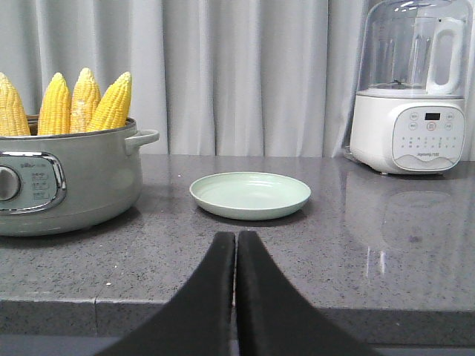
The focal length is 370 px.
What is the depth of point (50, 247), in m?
0.454
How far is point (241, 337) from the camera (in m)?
0.095
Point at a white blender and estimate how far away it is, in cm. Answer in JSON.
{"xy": [408, 127], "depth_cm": 73.6}
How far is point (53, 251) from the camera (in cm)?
44.6
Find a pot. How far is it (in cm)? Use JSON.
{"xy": [70, 182], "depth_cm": 44.7}
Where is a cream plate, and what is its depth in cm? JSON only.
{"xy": [243, 196], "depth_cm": 62.5}
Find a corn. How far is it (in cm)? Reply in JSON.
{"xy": [111, 113], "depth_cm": 54.7}
